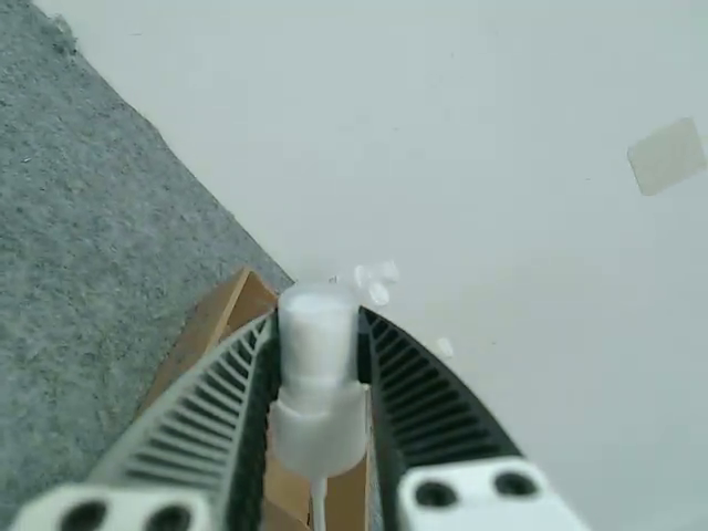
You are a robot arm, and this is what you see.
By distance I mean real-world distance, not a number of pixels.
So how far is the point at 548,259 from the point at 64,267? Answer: Roughly 491mm.
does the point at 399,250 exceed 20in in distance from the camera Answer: Yes.
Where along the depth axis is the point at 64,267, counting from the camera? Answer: Roughly 352mm.
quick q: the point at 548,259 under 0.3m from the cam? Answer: No.
